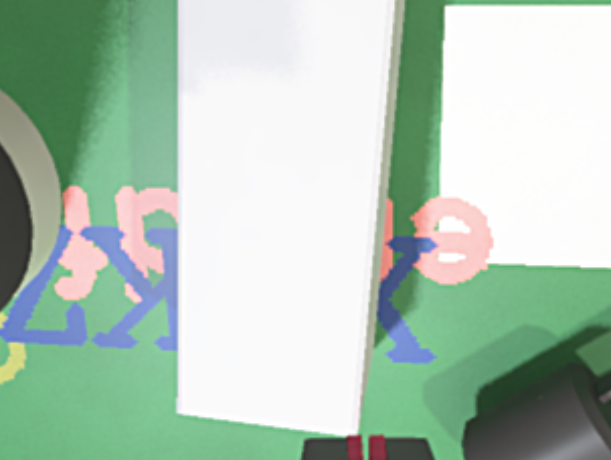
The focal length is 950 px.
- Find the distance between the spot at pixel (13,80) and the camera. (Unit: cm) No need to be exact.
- ~20 centimetres.
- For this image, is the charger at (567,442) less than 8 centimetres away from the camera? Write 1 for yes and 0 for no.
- 0
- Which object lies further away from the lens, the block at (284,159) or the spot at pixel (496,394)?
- The spot at pixel (496,394).
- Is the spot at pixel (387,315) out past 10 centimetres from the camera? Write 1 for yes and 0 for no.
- 1
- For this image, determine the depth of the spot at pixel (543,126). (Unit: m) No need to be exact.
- ~0.19 metres.
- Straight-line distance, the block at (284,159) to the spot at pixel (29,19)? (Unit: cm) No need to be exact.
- ~7 centimetres.
